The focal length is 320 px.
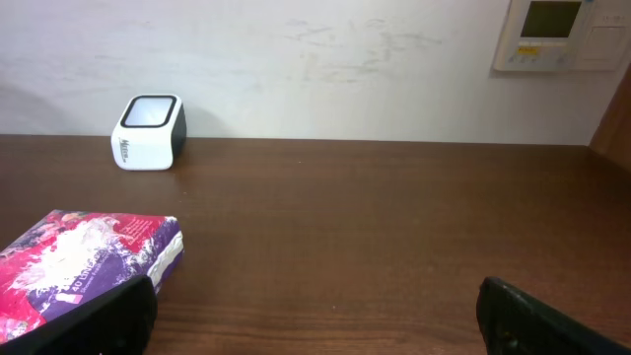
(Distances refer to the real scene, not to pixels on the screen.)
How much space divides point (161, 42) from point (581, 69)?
0.749 m

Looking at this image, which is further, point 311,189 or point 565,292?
point 311,189

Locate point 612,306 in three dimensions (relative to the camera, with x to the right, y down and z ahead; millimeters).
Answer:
(286, 124, 303)

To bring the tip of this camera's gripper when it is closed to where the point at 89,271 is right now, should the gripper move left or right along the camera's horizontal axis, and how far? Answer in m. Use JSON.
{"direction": "left", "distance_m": 0.172}

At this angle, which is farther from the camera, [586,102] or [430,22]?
[586,102]

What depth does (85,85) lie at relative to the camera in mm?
579

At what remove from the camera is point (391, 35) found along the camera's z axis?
1.794 ft

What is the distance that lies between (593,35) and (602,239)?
378mm

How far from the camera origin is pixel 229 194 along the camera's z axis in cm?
45.4

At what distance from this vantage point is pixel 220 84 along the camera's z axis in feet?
1.907

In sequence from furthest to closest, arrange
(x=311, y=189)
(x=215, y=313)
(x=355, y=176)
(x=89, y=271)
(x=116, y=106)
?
(x=116, y=106) > (x=355, y=176) > (x=311, y=189) > (x=215, y=313) > (x=89, y=271)

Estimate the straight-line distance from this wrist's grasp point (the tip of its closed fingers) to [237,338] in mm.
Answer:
207

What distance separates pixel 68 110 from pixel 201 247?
464 millimetres

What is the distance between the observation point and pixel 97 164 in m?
0.524

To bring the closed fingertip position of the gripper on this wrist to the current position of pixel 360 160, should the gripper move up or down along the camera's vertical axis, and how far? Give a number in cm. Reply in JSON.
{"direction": "up", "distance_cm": 6.3}

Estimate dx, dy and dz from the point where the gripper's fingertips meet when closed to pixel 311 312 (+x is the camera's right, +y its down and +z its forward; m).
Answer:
(-0.001, 0.088, 0.194)

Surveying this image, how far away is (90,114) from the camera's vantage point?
60.6cm

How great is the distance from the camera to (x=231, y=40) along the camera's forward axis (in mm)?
546

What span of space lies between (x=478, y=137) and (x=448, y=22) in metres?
0.233

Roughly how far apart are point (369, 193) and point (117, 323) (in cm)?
40.9

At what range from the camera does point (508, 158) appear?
22.98 inches

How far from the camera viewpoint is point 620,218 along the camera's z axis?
42.9 centimetres

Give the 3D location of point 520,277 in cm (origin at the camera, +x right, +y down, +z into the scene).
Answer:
(21.7, 10.6, 33.1)

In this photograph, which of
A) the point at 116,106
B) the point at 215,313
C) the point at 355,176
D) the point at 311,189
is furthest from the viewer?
the point at 116,106

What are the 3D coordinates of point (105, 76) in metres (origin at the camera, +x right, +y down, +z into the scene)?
(-0.374, -0.180, 0.571)

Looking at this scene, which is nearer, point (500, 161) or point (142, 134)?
point (142, 134)

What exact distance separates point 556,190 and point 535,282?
0.236 m
